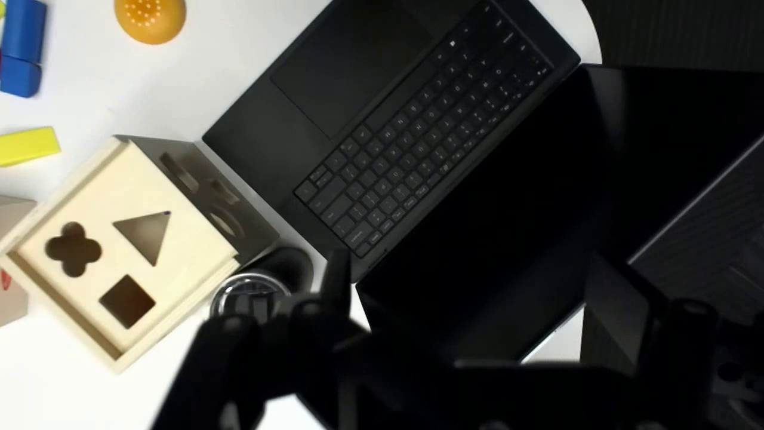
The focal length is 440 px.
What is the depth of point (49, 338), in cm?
49.3
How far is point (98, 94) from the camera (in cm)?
46.3
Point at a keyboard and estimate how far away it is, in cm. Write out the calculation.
Position in the image: (484, 67)
Edge pixels: (328, 226), (520, 32)
Size in pixels = sqrt((520 - 328)^2 + (226 - 32)^2) = 273 px
Actual size ≈ 28.3 cm
Distance from the camera = focal length * actual size / size in pixels = 440 * 28.3 / 273 = 45.6 cm
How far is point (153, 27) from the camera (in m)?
0.442
